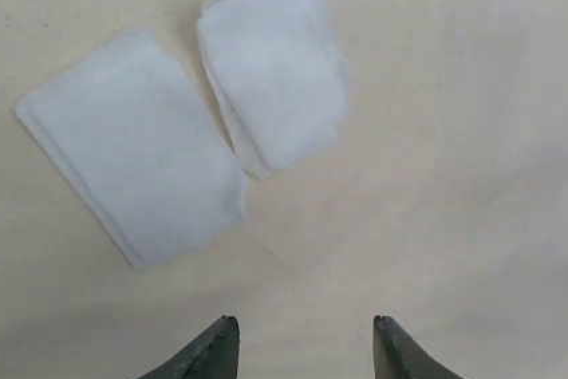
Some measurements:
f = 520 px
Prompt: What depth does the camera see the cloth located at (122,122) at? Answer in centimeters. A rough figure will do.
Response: 17 cm

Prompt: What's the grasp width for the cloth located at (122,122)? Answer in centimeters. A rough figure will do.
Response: 5 cm

